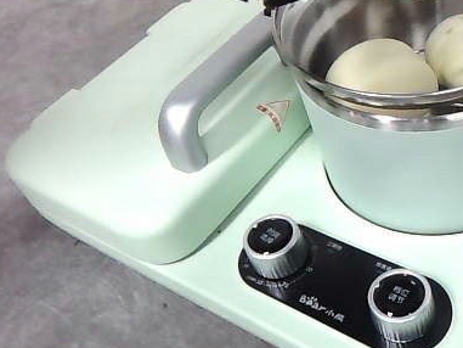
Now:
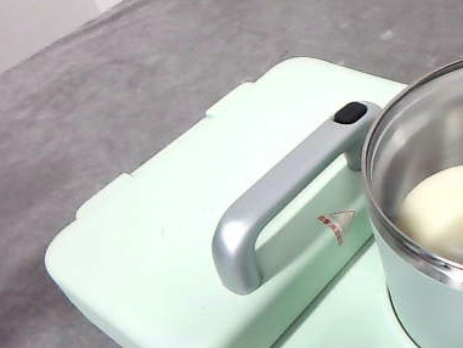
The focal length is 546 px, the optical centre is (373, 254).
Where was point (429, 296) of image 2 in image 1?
[352, 147]
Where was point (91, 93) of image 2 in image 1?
[33, 35]
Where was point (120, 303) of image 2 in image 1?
[79, 191]
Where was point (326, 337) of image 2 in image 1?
[271, 212]
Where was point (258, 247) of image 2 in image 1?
[202, 131]
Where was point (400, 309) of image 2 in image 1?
[335, 179]
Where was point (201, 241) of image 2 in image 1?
[149, 134]
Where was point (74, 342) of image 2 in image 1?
[39, 253]
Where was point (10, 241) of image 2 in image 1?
out of view
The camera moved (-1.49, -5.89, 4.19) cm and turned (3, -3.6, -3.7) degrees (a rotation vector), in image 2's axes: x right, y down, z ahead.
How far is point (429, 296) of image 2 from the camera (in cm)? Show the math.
Same point in image 1: (352, 147)
Lens distortion: small
Without the rotation = (352, 147) rotated by (-3, 3.6, 3.7) degrees = (392, 176)
Disparity in y = 176 − 296 = -120 px
Pixels from centre = 176 − 254 = -78 px
Depth = (focal length × move down − pixels from centre × move ahead) ÷ disparity = (546 × (-5.89) − (-78) × 4.19) ÷ (-120) = (-3215.94 − (-326.82)) ÷ (-120) = -2889.12 ÷ (-120) = 24.1 cm
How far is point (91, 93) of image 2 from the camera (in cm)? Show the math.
Same point in image 1: (33, 35)
Lens distortion: small
Without the rotation = (33, 35) rotated by (-3, 3.6, 3.7) degrees = (98, 55)
Disparity in y = 55 − 93 = -38 px
Pixels from centre = 55 − 254 = -199 px
Depth = (focal length × move down − pixels from centre × move ahead) ÷ disparity = (546 × (-5.89) − (-199) × 4.19) ÷ (-38) = (-3215.94 − (-833.81)) ÷ (-38) = -2382.13 ÷ (-38) = 62.7 cm
